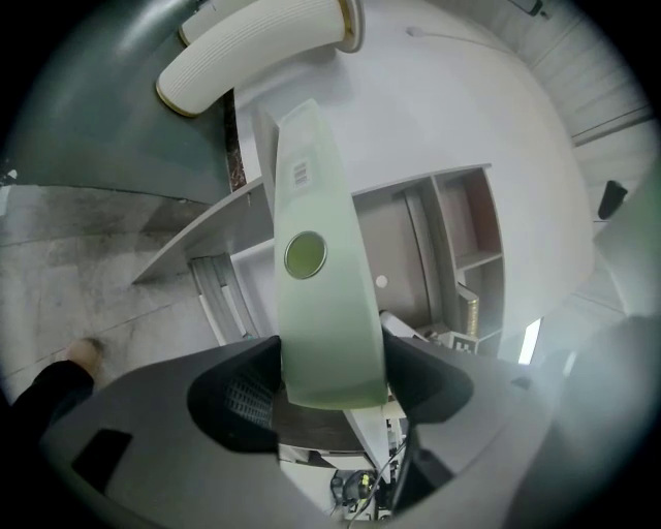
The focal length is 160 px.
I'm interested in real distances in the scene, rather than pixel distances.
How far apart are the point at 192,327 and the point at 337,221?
1.981ft

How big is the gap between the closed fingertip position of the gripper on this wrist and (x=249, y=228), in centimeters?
33.6

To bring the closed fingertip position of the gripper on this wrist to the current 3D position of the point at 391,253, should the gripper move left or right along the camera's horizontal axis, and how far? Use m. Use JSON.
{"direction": "right", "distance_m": 0.214}

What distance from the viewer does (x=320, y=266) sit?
3.35 inches

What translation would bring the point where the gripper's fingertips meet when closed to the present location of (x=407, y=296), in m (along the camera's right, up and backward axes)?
(0.287, -0.071, -0.464)

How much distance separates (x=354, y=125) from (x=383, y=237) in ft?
1.561

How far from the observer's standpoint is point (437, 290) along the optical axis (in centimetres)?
53.7

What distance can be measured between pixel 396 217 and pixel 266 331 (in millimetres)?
764

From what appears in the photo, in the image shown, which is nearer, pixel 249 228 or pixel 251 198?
pixel 251 198

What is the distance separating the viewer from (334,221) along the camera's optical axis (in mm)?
90

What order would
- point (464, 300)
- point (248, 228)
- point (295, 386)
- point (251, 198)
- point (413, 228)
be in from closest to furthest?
point (295, 386), point (251, 198), point (248, 228), point (464, 300), point (413, 228)

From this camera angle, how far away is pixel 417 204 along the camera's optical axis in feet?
1.650

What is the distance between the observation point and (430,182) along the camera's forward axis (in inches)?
15.55

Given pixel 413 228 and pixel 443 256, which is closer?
pixel 443 256

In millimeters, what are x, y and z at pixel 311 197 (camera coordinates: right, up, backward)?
(-14, 43, -96)

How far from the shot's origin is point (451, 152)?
1.511 feet

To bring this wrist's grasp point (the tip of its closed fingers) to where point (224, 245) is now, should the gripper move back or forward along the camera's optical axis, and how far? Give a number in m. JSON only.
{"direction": "forward", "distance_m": 0.289}

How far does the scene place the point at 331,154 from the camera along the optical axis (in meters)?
0.101

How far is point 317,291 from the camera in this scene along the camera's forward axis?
3.25 inches

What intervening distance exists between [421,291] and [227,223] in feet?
2.142

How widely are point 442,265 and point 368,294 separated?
0.535 meters

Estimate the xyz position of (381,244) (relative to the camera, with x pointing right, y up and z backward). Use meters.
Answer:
(0.182, 0.075, -0.560)

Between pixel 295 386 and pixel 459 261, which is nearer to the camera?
pixel 295 386

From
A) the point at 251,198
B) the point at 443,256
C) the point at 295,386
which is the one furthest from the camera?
the point at 443,256

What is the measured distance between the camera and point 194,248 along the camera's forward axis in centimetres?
31.3

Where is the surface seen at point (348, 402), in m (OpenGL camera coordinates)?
(0.009, -0.074, -0.067)

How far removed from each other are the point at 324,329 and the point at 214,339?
0.556 meters
